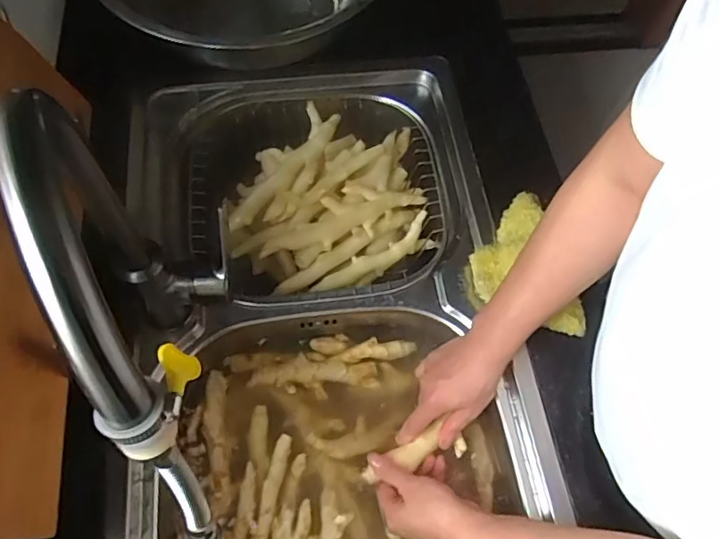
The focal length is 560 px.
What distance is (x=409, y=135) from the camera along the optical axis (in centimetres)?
72.9

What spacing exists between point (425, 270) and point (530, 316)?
14.9 cm

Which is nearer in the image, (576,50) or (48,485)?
(48,485)

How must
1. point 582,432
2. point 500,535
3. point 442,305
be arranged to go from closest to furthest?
point 500,535, point 582,432, point 442,305

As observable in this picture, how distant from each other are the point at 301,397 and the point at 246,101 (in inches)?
15.27

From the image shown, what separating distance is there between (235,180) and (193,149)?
0.234ft

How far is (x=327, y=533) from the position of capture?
552 mm

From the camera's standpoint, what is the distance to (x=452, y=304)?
0.608 m

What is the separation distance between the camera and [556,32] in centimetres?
187.1

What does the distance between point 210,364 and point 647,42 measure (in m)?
2.270

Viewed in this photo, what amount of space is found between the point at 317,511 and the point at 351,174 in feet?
1.238

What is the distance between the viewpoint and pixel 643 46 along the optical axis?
2159 millimetres

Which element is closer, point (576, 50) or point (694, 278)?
point (694, 278)

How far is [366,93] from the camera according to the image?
75.1cm

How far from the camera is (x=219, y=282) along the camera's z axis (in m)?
0.500

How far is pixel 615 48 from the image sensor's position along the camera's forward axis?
2.122 m

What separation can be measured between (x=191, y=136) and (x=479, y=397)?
0.477 meters

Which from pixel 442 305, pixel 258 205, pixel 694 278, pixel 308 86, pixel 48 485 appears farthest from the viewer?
pixel 308 86

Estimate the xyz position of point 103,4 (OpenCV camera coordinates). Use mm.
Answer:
(-290, -300, 633)

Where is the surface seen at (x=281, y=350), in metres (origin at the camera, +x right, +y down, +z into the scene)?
(-0.091, 0.094, 0.652)

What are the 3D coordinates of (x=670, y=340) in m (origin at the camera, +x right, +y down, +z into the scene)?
(0.204, 0.046, 0.365)

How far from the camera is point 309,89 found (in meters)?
0.741

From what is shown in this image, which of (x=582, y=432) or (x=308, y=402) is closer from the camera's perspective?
(x=582, y=432)
